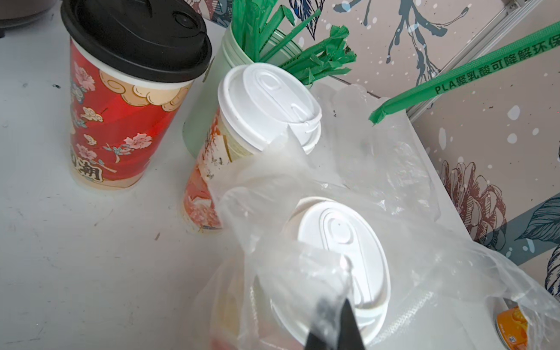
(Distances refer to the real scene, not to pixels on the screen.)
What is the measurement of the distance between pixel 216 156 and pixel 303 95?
0.088m

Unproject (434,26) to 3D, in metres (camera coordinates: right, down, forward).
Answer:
(0.410, -0.372, 0.684)

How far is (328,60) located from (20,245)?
0.296m

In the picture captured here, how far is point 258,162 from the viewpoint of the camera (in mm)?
210

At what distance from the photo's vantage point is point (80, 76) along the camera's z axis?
21.4cm

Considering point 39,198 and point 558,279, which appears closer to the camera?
point 39,198

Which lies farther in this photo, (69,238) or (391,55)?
(391,55)

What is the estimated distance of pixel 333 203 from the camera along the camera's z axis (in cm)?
19.2

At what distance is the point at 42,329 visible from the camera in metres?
0.252

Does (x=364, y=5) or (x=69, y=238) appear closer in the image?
(x=69, y=238)

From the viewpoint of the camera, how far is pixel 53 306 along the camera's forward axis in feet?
0.855

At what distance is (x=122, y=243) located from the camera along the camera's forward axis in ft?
0.995

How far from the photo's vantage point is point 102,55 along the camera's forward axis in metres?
0.188

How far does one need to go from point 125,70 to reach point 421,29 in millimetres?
743

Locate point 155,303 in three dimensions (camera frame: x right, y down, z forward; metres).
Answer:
(-0.105, 0.105, 0.291)

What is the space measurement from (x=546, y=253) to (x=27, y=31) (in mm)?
925

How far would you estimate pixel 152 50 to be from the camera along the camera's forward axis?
19.2 centimetres
